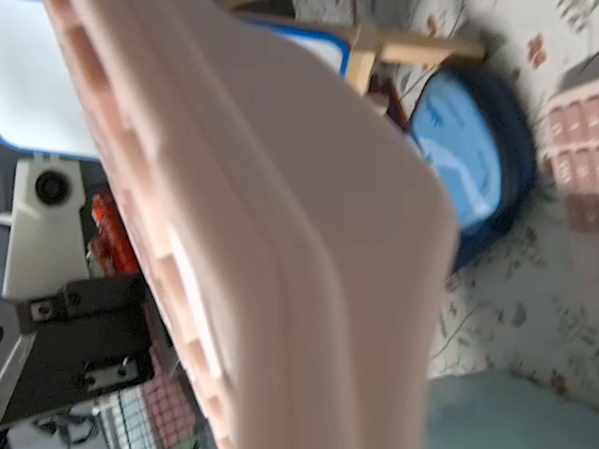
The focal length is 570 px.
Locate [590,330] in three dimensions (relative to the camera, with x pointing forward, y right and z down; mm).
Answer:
(333, 174, 59)

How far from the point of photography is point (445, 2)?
401mm

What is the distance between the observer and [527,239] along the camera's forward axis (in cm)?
37.1

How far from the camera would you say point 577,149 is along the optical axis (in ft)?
0.916

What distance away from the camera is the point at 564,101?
28.4 centimetres

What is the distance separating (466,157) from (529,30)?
78mm

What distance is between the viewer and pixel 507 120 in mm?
335

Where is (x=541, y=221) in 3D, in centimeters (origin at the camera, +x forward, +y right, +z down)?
(35.1, 15.3, -0.2)

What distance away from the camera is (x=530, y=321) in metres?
0.395

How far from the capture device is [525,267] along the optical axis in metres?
0.383

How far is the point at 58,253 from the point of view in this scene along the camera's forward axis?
1.151ft

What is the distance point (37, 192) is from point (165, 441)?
403mm

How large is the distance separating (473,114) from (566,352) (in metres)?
0.157

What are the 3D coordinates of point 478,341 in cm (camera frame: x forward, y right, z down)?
(47.9, 15.3, 9.3)

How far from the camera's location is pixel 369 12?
0.542 meters

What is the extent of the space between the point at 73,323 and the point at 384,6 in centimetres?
35.5

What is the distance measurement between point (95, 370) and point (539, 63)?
11.93 inches
